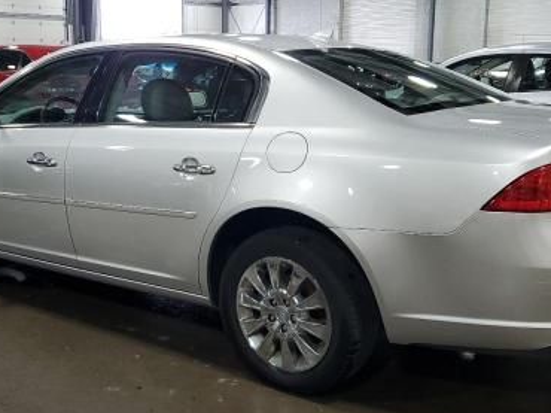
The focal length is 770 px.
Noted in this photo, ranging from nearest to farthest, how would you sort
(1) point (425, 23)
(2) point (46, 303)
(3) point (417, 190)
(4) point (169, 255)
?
1. (3) point (417, 190)
2. (4) point (169, 255)
3. (2) point (46, 303)
4. (1) point (425, 23)

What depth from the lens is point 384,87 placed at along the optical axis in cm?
331

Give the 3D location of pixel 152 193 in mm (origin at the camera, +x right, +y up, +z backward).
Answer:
(-544, 59, -3384)

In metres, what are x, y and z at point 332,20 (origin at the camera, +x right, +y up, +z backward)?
(1.72, 5.61, -23.33)

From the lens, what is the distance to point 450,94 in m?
3.55

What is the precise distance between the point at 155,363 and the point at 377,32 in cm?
2029

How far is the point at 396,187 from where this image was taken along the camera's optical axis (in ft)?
9.03

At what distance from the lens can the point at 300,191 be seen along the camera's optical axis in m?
2.94

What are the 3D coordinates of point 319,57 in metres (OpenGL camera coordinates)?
(0.20, 0.67, -3.47)

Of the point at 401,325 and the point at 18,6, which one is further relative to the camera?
the point at 18,6

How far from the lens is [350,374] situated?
3016 mm

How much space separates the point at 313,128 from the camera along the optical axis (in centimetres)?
302

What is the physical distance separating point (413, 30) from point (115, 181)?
1937 cm

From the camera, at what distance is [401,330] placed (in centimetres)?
284

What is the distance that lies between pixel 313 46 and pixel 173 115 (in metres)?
0.74

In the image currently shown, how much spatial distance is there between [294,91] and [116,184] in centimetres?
96

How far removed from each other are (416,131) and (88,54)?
1.87m

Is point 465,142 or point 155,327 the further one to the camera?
point 155,327

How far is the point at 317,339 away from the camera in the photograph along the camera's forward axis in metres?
3.04

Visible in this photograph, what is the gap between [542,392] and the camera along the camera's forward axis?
3241mm

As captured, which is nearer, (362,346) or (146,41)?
(362,346)

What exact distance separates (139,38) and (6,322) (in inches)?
64.0

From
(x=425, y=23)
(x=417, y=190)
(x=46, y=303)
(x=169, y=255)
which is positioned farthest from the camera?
(x=425, y=23)
